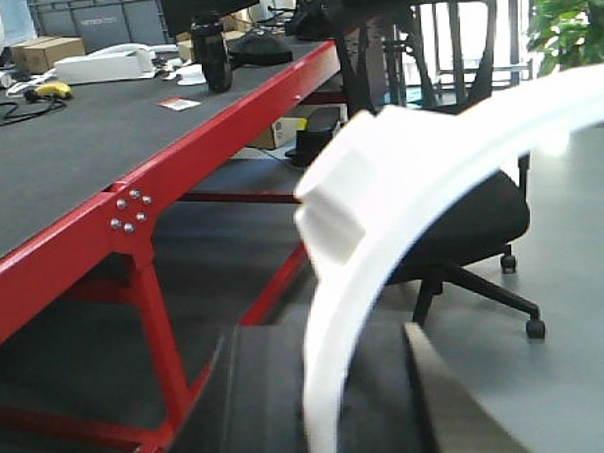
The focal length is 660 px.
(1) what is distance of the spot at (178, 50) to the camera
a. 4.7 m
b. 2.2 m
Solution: b
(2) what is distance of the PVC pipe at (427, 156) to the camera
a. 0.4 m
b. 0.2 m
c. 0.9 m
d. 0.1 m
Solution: d
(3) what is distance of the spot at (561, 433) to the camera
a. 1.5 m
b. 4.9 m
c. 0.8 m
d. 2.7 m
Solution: a
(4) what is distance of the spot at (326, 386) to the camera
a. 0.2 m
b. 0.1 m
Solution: b
